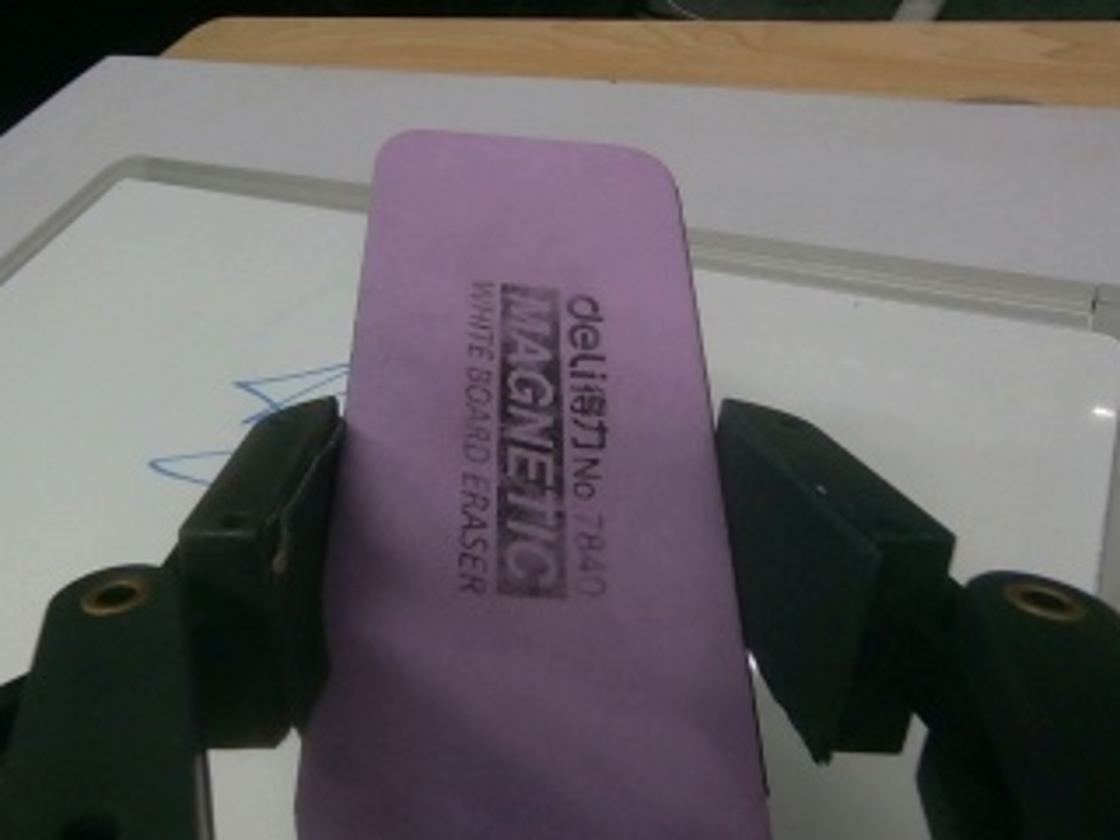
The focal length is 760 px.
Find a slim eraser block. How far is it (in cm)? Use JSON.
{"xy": [537, 708], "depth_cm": 7.7}
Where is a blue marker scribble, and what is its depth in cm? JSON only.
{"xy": [267, 386], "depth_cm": 26.9}
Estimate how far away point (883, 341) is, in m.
0.216
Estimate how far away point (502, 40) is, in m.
0.429
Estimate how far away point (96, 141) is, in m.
0.460
